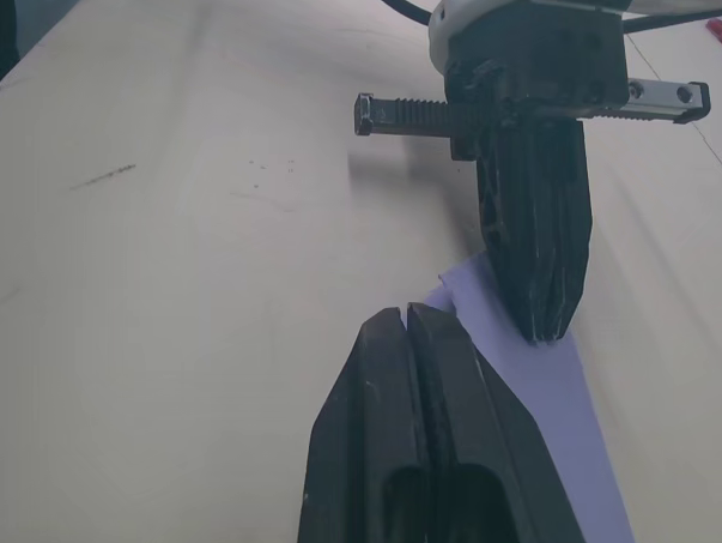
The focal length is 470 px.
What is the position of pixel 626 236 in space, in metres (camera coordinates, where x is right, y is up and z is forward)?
(0.134, 0.018, 0.233)

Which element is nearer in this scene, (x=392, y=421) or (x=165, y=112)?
(x=392, y=421)

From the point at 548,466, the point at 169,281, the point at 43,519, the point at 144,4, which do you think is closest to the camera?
the point at 548,466

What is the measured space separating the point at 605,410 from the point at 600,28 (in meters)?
0.126

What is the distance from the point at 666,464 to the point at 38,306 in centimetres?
20.4

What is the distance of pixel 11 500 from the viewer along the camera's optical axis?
9.5 cm

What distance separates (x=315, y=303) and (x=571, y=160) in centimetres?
9.6

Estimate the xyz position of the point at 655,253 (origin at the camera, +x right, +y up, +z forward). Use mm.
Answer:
(150, 9, 235)

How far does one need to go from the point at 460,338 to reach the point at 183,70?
0.546 feet

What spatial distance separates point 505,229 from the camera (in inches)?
6.13

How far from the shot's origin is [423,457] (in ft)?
0.201

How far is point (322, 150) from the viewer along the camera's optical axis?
18.7cm

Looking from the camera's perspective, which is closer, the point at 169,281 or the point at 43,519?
the point at 43,519

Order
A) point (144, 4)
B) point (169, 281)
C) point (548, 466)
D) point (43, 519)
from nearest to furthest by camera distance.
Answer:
point (548, 466) < point (43, 519) < point (169, 281) < point (144, 4)

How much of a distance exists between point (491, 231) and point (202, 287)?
9.9cm

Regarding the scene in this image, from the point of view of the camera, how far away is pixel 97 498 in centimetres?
10.0

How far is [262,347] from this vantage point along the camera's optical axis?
0.434ft

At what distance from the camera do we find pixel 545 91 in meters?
0.139

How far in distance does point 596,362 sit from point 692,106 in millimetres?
95

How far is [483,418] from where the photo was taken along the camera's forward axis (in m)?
0.064

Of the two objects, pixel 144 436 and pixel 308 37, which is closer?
pixel 144 436

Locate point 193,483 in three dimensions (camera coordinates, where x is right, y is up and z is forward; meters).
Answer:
(-0.039, -0.049, 0.107)

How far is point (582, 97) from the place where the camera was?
0.456ft
